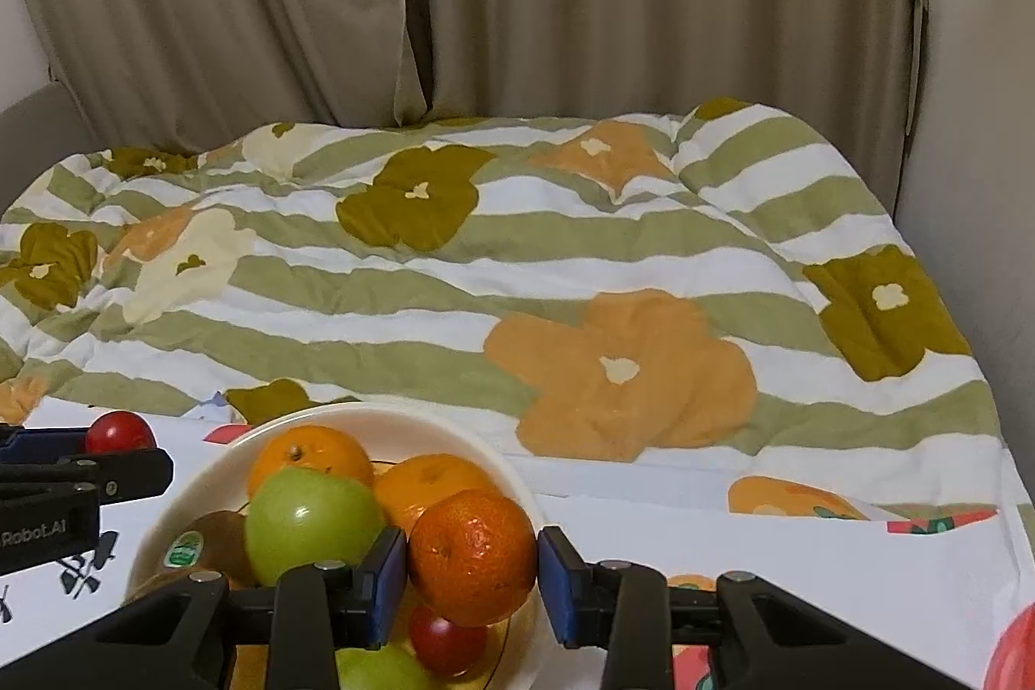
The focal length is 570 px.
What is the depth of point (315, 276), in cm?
76.8
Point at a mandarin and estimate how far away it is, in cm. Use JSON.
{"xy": [473, 553], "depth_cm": 12.9}
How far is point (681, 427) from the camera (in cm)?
50.5
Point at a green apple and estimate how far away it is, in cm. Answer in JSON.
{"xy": [307, 515], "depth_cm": 19.0}
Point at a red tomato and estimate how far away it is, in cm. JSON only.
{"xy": [448, 649], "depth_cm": 19.8}
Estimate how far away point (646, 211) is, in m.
0.677
